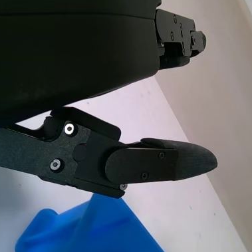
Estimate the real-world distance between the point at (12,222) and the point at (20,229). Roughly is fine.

1 cm

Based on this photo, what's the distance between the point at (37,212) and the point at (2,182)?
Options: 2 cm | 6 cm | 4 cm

4 cm

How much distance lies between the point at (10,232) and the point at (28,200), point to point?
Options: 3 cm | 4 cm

3 cm

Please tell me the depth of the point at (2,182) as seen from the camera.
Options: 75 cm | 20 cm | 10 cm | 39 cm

20 cm

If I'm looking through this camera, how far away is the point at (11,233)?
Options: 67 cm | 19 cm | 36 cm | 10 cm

19 cm

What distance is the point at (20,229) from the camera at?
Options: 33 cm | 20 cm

20 cm

